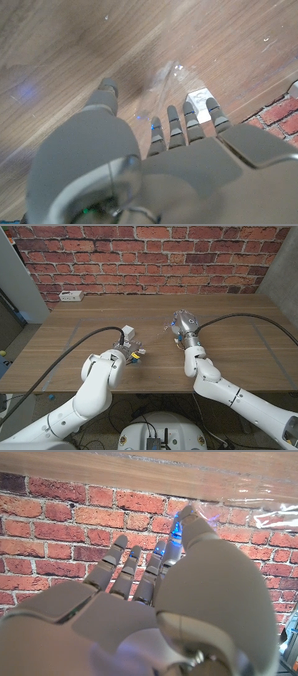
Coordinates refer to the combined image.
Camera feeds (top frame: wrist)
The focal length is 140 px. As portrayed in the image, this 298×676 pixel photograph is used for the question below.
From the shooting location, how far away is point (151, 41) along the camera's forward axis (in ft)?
0.635

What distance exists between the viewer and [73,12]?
14.4cm

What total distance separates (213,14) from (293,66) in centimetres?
43.2

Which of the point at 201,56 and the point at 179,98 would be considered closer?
the point at 201,56

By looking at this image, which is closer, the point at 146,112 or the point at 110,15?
the point at 110,15

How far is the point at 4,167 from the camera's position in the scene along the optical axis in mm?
275

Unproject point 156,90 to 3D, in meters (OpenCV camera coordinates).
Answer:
(0.016, -0.039, 0.269)

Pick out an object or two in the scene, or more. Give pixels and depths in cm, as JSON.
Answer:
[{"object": "white cube", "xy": [200, 99], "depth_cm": 31.4}]

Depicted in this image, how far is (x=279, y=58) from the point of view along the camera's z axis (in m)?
0.348

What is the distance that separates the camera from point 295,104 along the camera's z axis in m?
0.562

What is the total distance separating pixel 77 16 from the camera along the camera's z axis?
0.148 metres

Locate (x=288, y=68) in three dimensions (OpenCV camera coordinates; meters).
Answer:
(0.449, -0.127, 0.417)

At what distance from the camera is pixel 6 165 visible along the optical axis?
27.4 cm

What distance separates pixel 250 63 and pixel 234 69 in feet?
0.155

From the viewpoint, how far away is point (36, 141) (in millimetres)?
255

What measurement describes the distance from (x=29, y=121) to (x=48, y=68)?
96 mm

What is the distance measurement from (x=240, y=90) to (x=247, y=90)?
1.52 inches

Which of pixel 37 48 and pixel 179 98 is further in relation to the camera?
pixel 179 98
